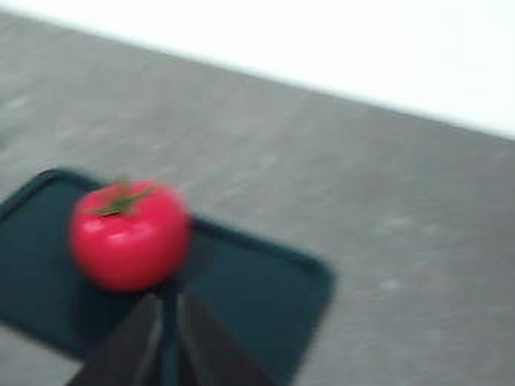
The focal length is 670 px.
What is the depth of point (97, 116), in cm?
68.5
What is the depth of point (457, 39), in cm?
66.4
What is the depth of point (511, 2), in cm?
62.6
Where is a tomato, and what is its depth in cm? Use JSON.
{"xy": [129, 227], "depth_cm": 44.1}
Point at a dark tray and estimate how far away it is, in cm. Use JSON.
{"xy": [11, 267], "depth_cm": 49.0}
